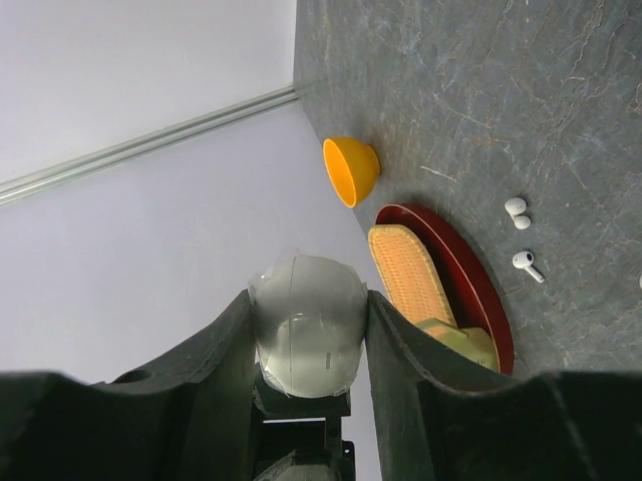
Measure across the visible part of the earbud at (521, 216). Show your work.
Actual span: about 2.9 cm
Edges: (512, 198), (526, 227)
Span in the image = sqrt((526 - 512)^2 + (227 - 198)^2) = 32 px
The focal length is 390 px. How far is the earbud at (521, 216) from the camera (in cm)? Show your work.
Depth = focal length * actual span / span in the image = 390 * 2.9 / 32 = 35.3 cm
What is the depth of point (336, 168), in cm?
64.4
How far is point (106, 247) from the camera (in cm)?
83.0
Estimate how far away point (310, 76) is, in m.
0.730
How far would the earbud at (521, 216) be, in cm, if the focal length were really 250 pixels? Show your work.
Depth = focal length * actual span / span in the image = 250 * 2.9 / 32 = 22.7 cm
